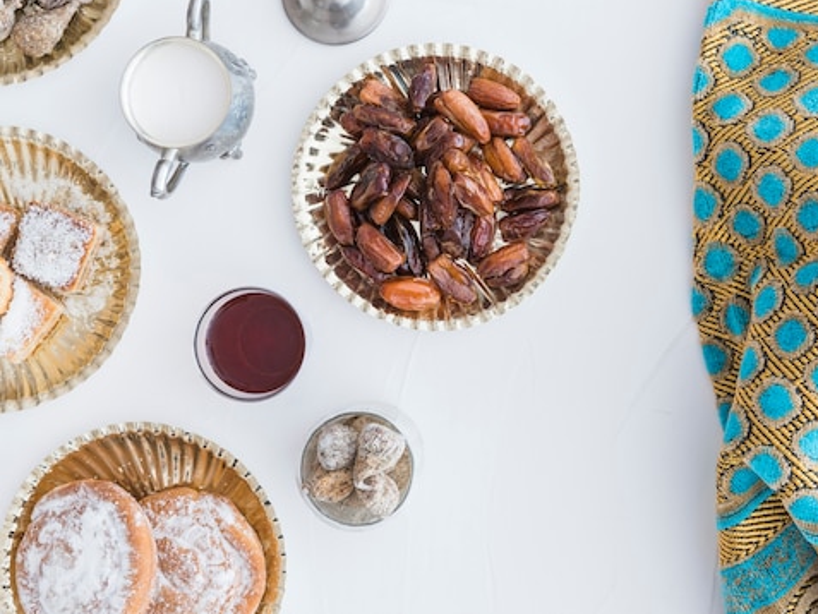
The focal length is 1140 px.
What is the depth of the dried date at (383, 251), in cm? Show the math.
Edges: (357, 227), (398, 270)
Actual size ~ 5.4 cm
Size in the image = sqrt((398 - 357)**2 + (270 - 227)**2) = 59 px
Distance from the camera = focal length * actual size / size in the image = 1140 * 5.4 / 59 = 104.3 cm
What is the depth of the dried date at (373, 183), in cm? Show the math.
Edges: (383, 162), (359, 211)
Actual size ~ 4.9 cm
Size in the image = sqrt((383 - 359)**2 + (211 - 162)**2) = 55 px
Distance from the camera = focal length * actual size / size in the image = 1140 * 4.9 / 55 = 101.6 cm
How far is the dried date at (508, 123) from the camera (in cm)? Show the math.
Edges: (485, 119), (531, 122)
Actual size ~ 4.3 cm
Size in the image = sqrt((531 - 485)**2 + (122 - 119)**2) = 46 px
Distance from the camera = focal length * actual size / size in the image = 1140 * 4.3 / 46 = 106.6 cm
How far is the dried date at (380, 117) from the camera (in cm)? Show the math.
Edges: (351, 112), (415, 126)
Actual size ~ 6.0 cm
Size in the image = sqrt((415 - 351)**2 + (126 - 112)**2) = 66 px
Distance from the camera = focal length * actual size / size in the image = 1140 * 6.0 / 66 = 103.6 cm
